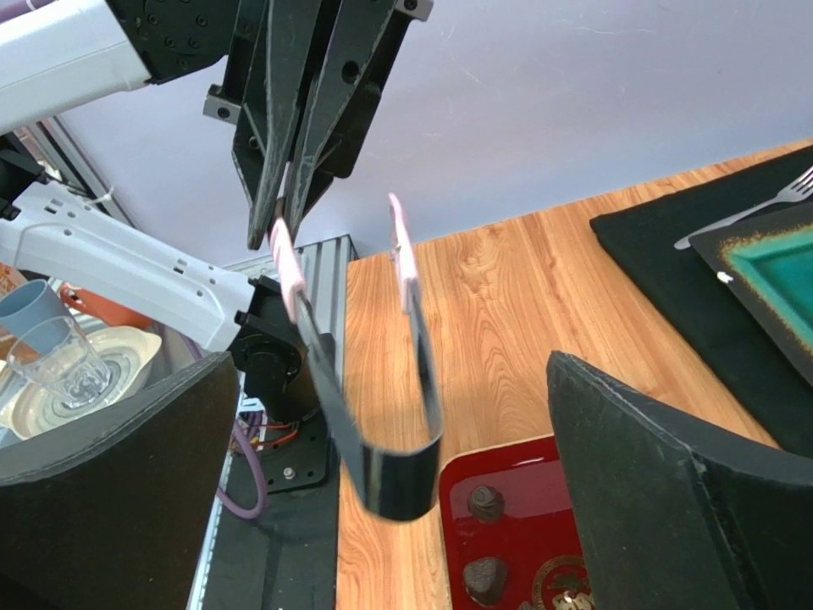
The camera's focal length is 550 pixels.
fingers to the chocolate @ [487, 570] forward along the approach axis ... 2.0 centimetres.
distance, fingertips to the glossy red tray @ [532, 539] ... 33.3 centimetres.
the chocolate @ [487, 570] side relative to gripper (left/right) ... Right.
